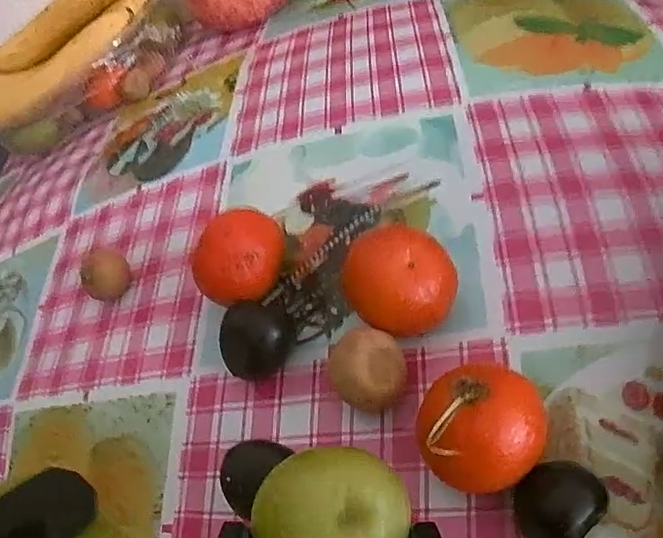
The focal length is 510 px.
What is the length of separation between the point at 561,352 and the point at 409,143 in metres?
0.118

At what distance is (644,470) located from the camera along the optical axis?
0.121m

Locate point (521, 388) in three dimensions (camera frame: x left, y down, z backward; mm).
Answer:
(-49, 29, -122)

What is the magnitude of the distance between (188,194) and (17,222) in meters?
0.177

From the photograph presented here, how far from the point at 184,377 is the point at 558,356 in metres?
0.142

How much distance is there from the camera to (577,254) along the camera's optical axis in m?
0.168

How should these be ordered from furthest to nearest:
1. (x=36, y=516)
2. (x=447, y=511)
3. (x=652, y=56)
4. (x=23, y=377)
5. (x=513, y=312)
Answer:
1. (x=23, y=377)
2. (x=652, y=56)
3. (x=513, y=312)
4. (x=447, y=511)
5. (x=36, y=516)

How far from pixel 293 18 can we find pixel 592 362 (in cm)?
31.6

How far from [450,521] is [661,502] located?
6.6cm

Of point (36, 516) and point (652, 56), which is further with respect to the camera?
point (652, 56)

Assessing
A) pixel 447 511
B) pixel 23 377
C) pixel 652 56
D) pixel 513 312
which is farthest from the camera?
pixel 23 377

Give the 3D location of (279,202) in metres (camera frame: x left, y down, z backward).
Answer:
(0.023, -0.031, -0.234)

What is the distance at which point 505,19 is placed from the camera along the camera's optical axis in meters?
0.260

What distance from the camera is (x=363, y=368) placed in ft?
0.489

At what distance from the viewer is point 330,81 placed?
27.3cm

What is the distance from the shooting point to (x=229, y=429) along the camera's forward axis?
178mm

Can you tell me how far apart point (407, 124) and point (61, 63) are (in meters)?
0.271

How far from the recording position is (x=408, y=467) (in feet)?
0.484

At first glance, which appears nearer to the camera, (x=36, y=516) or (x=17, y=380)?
(x=36, y=516)

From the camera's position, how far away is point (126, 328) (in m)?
0.229

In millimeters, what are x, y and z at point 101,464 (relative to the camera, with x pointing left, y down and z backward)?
(99, 79, -190)

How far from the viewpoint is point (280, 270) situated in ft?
0.629

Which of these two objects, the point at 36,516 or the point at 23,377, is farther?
the point at 23,377
